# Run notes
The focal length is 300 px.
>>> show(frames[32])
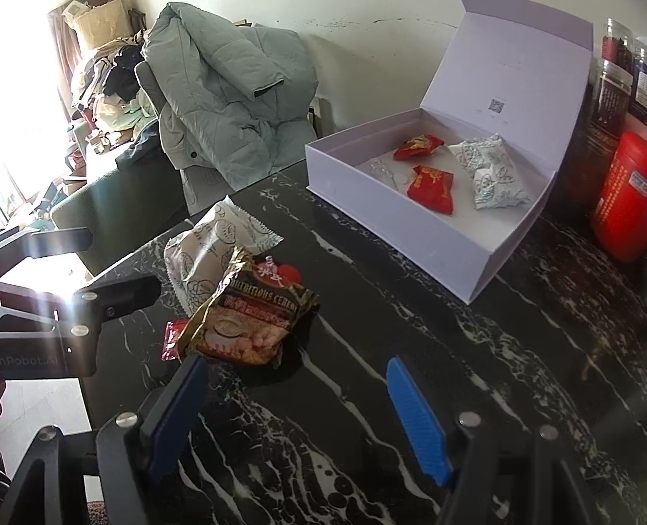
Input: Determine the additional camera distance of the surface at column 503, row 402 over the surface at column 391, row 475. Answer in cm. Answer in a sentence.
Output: The depth of the surface at column 503, row 402 exceeds that of the surface at column 391, row 475 by 2.3 centimetres.
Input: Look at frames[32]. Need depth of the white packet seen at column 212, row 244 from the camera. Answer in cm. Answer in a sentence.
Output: From the look of it, the white packet seen at column 212, row 244 is 23.8 centimetres from the camera.
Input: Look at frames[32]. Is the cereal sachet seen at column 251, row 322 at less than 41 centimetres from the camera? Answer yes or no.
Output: Yes
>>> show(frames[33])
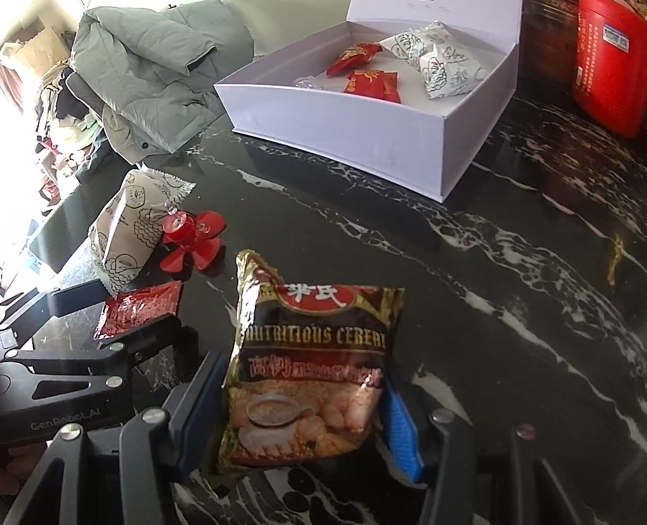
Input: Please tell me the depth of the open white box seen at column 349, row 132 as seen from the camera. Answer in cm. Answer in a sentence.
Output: The open white box seen at column 349, row 132 has a depth from the camera of 18.2 centimetres.
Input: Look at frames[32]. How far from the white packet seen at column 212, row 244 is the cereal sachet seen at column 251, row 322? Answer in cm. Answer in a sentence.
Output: Going straight from the cereal sachet seen at column 251, row 322 to the white packet seen at column 212, row 244 covers 8.4 centimetres.
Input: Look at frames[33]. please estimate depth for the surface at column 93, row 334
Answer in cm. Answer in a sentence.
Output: The z-distance from the camera to the surface at column 93, row 334 is 17.9 centimetres.
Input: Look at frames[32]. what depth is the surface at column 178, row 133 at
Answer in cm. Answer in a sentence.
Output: The distance between the lens and the surface at column 178, row 133 is 68.5 centimetres.
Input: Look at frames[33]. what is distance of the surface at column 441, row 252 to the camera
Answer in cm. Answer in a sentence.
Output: The image puts the surface at column 441, row 252 at a depth of 15.6 centimetres.
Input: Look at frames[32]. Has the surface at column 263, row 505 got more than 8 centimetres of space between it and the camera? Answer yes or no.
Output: Yes
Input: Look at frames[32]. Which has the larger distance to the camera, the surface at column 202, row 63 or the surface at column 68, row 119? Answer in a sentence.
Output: As for the surface at column 202, row 63 and the surface at column 68, row 119, the farther away is the surface at column 68, row 119.
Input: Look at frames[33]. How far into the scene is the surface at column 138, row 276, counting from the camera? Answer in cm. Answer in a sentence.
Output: The depth of the surface at column 138, row 276 is 19.8 centimetres.
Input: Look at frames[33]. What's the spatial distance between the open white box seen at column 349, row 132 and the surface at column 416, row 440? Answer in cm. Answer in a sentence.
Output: The straight-line distance between the open white box seen at column 349, row 132 and the surface at column 416, row 440 is 17.5 centimetres.
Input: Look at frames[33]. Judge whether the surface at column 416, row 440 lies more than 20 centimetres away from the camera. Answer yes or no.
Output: No
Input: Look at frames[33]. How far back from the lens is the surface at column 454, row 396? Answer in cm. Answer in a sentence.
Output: Looking through the camera, the surface at column 454, row 396 is about 11.4 centimetres away.
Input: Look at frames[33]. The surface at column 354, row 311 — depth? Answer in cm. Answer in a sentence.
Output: From where the picture was taken, the surface at column 354, row 311 is about 10.4 centimetres away.
